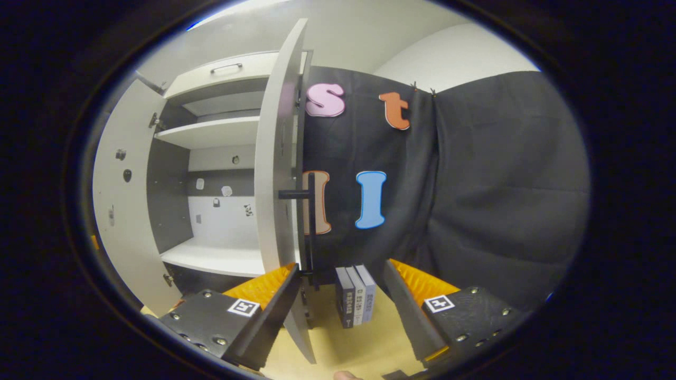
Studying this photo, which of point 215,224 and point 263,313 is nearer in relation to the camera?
point 263,313

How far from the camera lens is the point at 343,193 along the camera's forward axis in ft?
2.470

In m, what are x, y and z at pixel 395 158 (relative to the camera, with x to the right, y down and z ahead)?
(0.291, -0.206, 0.815)

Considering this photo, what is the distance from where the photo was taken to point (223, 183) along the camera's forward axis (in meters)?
0.553

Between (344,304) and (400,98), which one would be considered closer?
(344,304)

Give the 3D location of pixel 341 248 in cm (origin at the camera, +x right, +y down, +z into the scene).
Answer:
(1.5, 30.0, 76.9)

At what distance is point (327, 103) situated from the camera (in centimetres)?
72.7

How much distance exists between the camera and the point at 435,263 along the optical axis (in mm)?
735

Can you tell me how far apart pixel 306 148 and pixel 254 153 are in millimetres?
228

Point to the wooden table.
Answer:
(369, 343)

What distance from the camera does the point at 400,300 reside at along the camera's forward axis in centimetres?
9.2

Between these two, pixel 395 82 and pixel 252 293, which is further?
pixel 395 82

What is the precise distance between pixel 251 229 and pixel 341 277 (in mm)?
390

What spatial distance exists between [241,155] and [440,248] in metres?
1.046

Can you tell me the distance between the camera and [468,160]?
0.639m

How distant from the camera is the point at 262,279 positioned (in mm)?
108

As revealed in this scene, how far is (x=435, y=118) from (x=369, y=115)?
0.465 m

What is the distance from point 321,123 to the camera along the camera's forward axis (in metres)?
0.718
